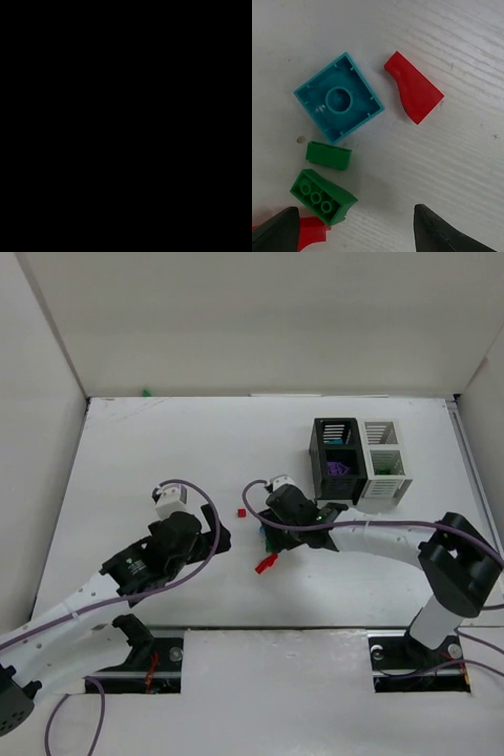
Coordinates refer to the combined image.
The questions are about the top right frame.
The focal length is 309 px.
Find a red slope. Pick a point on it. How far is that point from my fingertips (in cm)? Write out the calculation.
Where the fingertips would meet: at (356, 212), depth ≈ 14.9 cm
Red slope: at (412, 87), depth ≈ 14.8 cm
Forward = object depth − fingertip depth = 14.8 − 14.9 = -0.1 cm
Right of the fingertips ≈ 2.7 cm
Down from the fingertips ≈ -6.0 cm
Straight-line distance = √(forward² + right² + down²) = √((-0.1)² + 2.7² + (-6.0)²) = 6.6 cm
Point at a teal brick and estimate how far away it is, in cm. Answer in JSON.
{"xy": [340, 98], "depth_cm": 14.8}
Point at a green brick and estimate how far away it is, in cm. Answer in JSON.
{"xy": [323, 196], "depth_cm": 16.9}
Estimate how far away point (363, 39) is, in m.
0.158
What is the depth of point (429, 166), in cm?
17.3
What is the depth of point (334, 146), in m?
0.172
